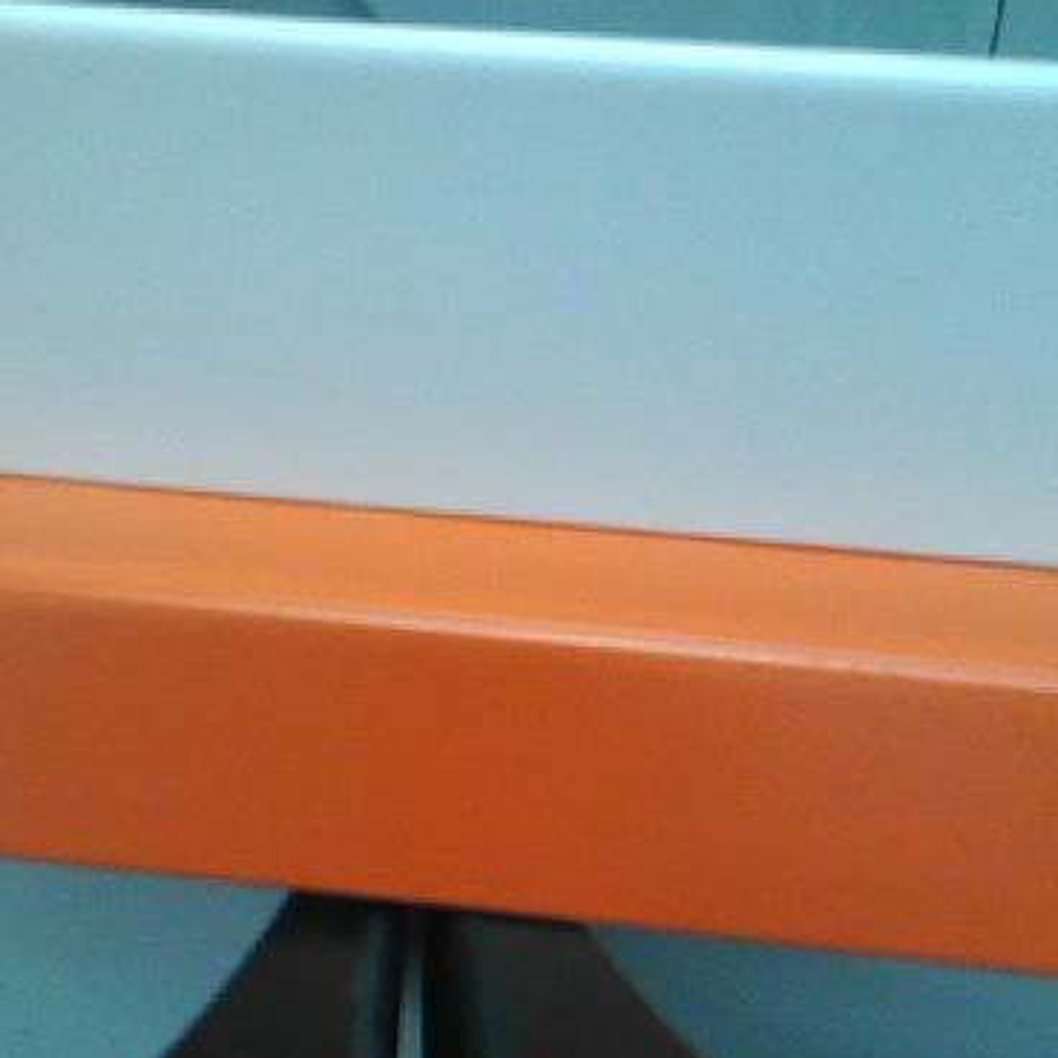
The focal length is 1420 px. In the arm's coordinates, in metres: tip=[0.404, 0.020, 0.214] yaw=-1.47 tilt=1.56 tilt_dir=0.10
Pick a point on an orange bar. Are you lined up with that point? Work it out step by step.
Orange bar: pixel (935, 760)
Going straight down, the gripper lands at: (415, 901)
Offset right in the picture ≈ 0.031 m
Offset up in the picture ≈ -0.024 m (measured in the arm's xy plane; from this camera angle, the point appears above the landing spot)
Picture right, in the arm's axes = (cos(yaw), sin(yaw)) = (cos(-1.47), sin(-1.47)) = (0.101, -0.995)
Picture up, in the arm's axes = (-sin(yaw), cos(yaw)) = (0.995, 0.101)
Move = offset right × picture right + offset up × picture up = 0.031 × (0.101, -0.995) + (-0.024) × (0.995, 0.101) = (-0.021, -0.033) m
Goal = tip + move = (0.404, 0.020) + (-0.021, -0.033) = (0.383, -0.013) m
Distance to move = √((-0.021)² + (-0.033)²) = 0.039 m
Lined up (within 0.02 m)? 0.039 ≥ 0.02, so no
